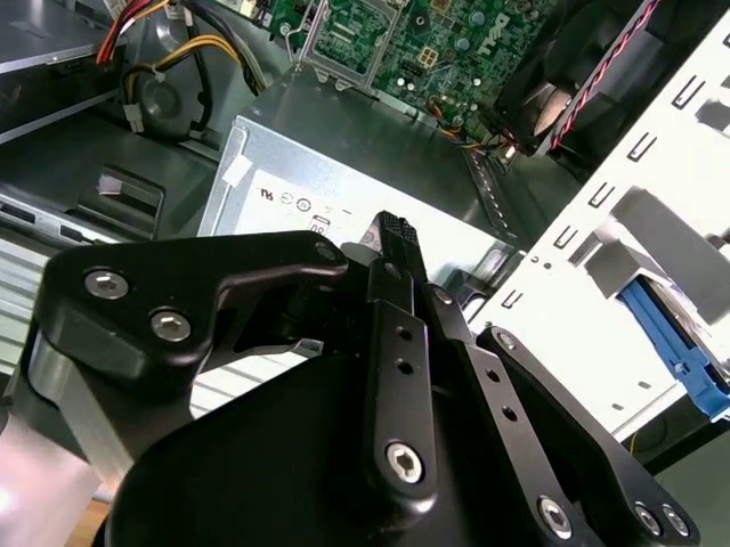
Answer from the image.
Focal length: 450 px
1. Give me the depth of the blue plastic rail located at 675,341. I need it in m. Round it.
0.30 m.
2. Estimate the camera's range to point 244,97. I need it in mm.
326 mm.
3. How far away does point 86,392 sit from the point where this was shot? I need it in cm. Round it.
7 cm.
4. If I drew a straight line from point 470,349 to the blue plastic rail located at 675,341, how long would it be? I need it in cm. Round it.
28 cm.
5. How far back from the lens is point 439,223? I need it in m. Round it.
0.21 m.
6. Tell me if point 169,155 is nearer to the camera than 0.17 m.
No.
